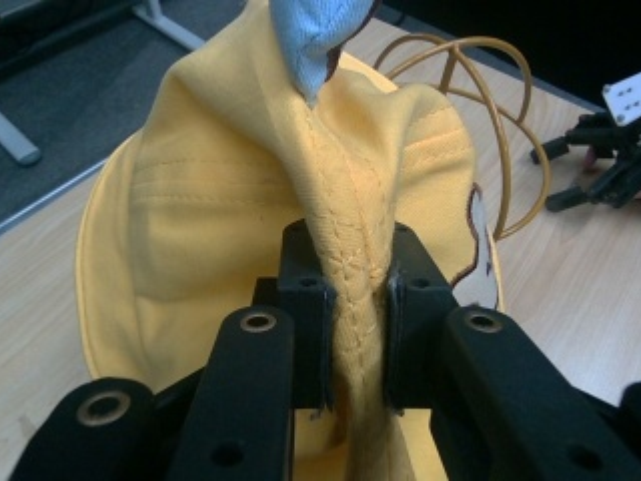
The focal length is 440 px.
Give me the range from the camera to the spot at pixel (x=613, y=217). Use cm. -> It's roughly 50.4 cm from the lens.
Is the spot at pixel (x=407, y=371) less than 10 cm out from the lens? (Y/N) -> Y
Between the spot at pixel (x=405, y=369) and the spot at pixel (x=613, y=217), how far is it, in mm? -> That's roughly 529 mm.
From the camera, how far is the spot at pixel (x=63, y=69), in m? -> 1.583 m, roughly.
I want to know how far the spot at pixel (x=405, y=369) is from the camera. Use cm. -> Roughly 8.3 cm from the viewpoint.
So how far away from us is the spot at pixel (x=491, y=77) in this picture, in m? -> The camera is 0.646 m from the spot at pixel (x=491, y=77).
